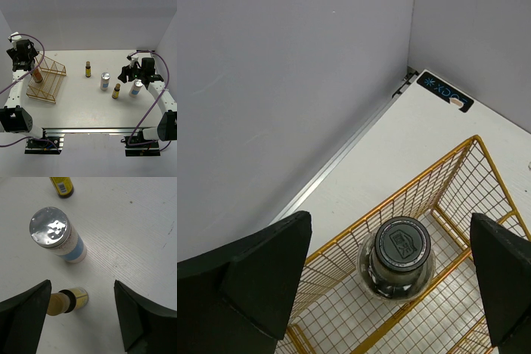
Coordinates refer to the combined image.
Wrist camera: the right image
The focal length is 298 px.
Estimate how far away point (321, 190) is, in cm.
47.2
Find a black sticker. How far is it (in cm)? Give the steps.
Location: (443, 91)
Edge pixels: (420, 76), (470, 107)
Apparent size = √((470 - 420)² + (107 - 76)²) = 59 px
Real size ≈ 11.2 cm
Distance = focal length · real size / apparent size = 298 · 11.2 / 59 = 56.6 cm
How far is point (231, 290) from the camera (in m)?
0.08
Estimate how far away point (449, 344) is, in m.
0.40
